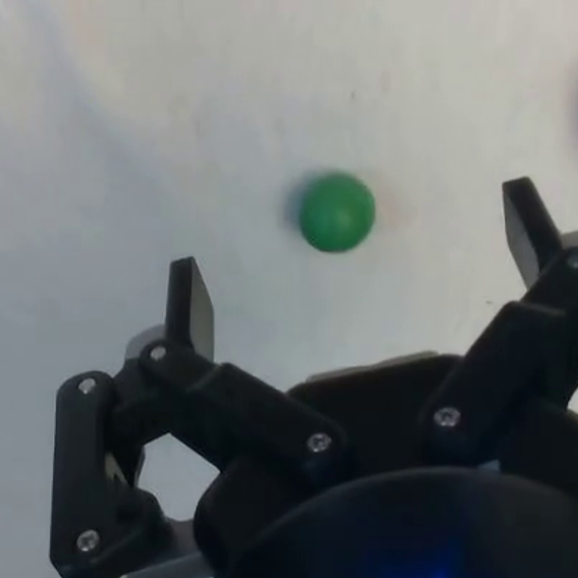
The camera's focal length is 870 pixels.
Operator: In the real world, how wide is the green ball at (338, 206)? A rough figure will do.
Robot: 0.04 m, roughly.
